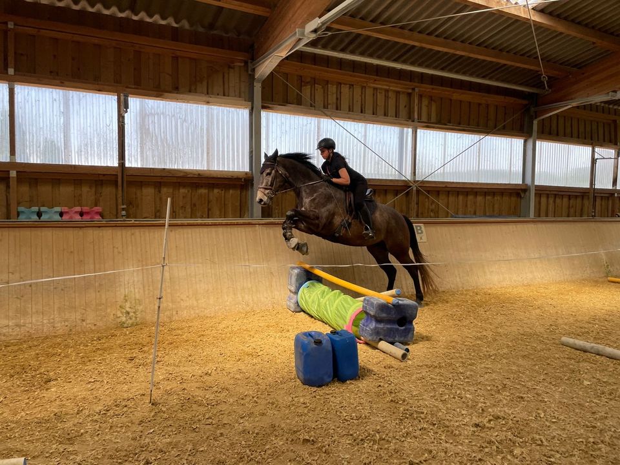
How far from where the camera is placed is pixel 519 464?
1.91 m

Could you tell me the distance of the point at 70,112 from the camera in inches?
250

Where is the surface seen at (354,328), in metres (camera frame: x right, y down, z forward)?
(0.43, 0.91, 3.71)

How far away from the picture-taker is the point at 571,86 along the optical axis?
31.6ft

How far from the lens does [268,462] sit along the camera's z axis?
190 cm

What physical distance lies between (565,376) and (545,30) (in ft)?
25.6

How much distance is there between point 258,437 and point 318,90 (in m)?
7.27

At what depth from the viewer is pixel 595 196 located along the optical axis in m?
12.0

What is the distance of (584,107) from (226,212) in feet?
35.8

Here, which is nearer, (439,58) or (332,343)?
(332,343)

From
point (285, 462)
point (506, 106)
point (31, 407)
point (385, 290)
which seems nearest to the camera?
point (285, 462)

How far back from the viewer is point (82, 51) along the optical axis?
20.6 ft

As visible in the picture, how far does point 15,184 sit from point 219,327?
14.5ft

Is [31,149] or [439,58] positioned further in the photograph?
[439,58]

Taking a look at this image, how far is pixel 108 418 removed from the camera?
230 cm

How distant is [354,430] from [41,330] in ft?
10.8

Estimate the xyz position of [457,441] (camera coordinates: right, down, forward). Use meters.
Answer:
(0.79, 1.12, 2.10)

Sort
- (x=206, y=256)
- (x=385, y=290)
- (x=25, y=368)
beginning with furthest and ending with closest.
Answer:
1. (x=385, y=290)
2. (x=206, y=256)
3. (x=25, y=368)

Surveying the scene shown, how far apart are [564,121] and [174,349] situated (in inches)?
488

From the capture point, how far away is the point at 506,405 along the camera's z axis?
2.51 m

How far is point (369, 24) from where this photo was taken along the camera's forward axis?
7137mm

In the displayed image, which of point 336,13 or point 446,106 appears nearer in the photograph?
point 336,13

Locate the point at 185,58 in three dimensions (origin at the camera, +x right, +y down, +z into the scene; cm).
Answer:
(-223, -310, 695)
